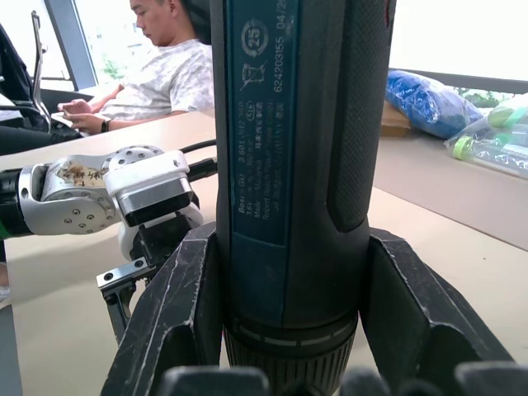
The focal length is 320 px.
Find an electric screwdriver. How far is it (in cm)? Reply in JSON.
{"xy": [299, 90], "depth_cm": 5.8}
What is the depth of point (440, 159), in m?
0.504
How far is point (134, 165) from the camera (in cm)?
19.5
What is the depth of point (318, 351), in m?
0.077
